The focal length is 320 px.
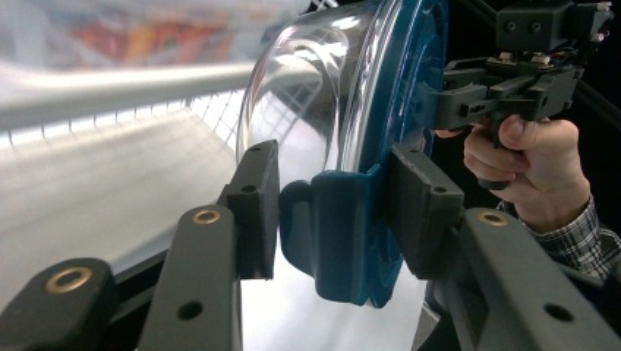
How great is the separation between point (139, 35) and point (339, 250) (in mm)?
140

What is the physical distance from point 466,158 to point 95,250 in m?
0.337

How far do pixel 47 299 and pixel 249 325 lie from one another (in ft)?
0.977

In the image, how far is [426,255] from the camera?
8.6 cm

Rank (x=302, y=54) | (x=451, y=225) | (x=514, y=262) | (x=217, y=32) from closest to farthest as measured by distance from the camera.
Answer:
(x=514, y=262) < (x=451, y=225) < (x=302, y=54) < (x=217, y=32)

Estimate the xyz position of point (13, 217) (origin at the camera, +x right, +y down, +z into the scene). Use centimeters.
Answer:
(-24.6, 3.4, 26.1)

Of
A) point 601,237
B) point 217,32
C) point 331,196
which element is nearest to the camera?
point 331,196

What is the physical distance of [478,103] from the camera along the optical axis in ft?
0.635

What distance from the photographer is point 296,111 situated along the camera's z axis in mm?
136

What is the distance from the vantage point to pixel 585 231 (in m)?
0.278

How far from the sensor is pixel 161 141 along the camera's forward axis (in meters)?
0.400

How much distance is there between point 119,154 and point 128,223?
0.298 ft

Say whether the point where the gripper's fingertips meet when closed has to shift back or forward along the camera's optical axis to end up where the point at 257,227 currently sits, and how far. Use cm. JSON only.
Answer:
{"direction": "back", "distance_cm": 2.9}

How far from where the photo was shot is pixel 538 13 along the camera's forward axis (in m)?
0.219

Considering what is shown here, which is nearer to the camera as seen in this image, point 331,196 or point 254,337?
point 331,196

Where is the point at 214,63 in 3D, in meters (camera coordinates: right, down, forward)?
(-0.061, -0.071, 0.201)

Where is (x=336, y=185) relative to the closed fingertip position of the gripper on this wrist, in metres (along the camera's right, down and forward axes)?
(-0.002, 0.001, -0.012)

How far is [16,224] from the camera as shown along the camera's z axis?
25.9 cm

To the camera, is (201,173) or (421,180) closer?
(421,180)

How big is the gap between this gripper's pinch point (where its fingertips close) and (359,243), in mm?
22

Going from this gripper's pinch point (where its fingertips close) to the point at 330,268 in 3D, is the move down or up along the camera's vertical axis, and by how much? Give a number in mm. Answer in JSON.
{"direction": "down", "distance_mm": 31}

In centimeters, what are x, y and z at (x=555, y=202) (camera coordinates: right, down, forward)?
(20.7, 2.3, 26.7)

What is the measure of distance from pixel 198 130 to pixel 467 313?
1.435 feet

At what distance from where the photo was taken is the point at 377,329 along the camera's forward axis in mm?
399

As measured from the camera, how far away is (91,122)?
362 mm

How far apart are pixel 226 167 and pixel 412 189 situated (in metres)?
0.370

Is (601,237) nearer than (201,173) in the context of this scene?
Yes
